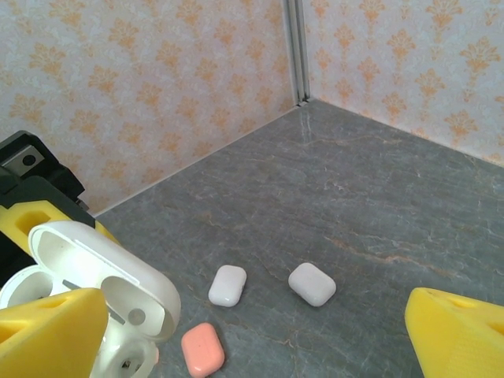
> If the gripper slid straight sideways into the case lid, which side of the case lid, as the camera sees it, would not take the hit, right or left?
(1) right
(2) left
(2) left
> A gripper heading camera-left to come level with the case lid halts here. Which error is this, stopped short or overshot?
(1) overshot
(2) stopped short
(2) stopped short
